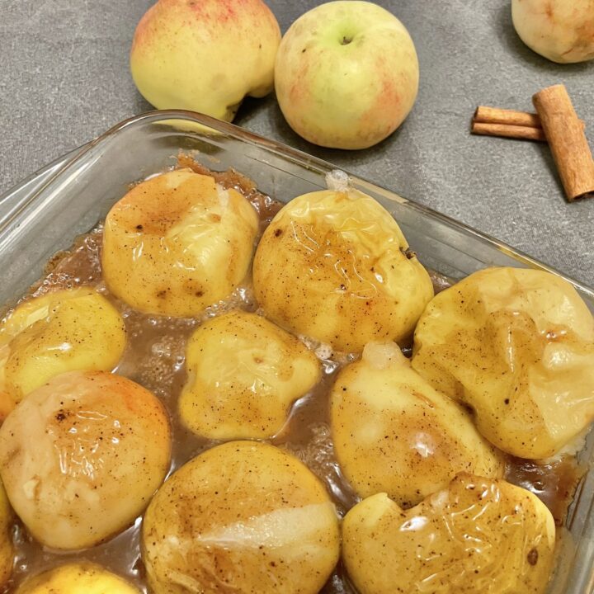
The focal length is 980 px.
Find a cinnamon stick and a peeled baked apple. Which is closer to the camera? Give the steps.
Cinnamon stick: pixel (508, 131), depth ≈ 51.8 cm
Peeled baked apple: pixel (241, 525), depth ≈ 34.0 cm
Comparison: 34.0 < 51.8
Closer to the camera: peeled baked apple
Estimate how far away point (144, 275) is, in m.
0.394
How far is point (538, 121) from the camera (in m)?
0.520
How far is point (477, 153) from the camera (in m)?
0.517
